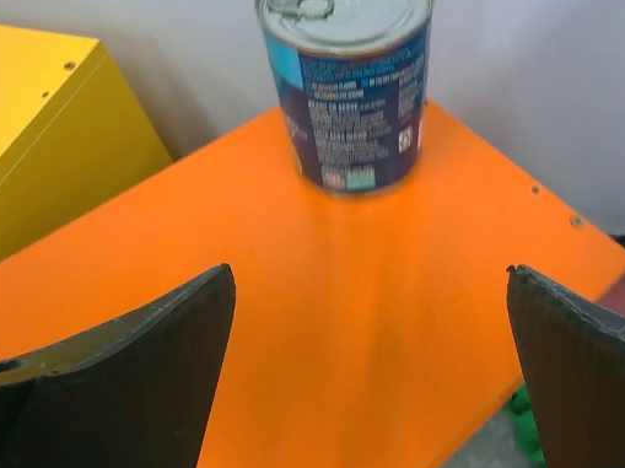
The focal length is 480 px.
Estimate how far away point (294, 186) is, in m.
0.306
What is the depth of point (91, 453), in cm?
7.6
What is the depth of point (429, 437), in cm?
22.4
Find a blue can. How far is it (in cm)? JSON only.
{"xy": [346, 78], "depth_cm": 21.9}
